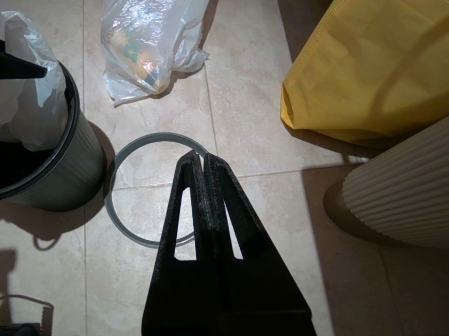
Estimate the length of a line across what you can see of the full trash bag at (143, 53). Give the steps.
Real size ≈ 23.6 cm
Endpoints: (103, 53), (206, 53)
Apparent size = 206 - 103 = 103 px
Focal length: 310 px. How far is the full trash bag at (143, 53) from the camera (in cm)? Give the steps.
Distance from the camera = focal length * real size / apparent size = 310 * 23.6 / 103 = 71.0 cm
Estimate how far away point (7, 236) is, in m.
0.667
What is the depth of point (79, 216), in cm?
67.2
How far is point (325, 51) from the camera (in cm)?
53.7
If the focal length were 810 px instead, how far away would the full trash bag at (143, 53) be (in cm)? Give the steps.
Distance from the camera = focal length * real size / apparent size = 810 * 23.6 / 103 = 185.6 cm
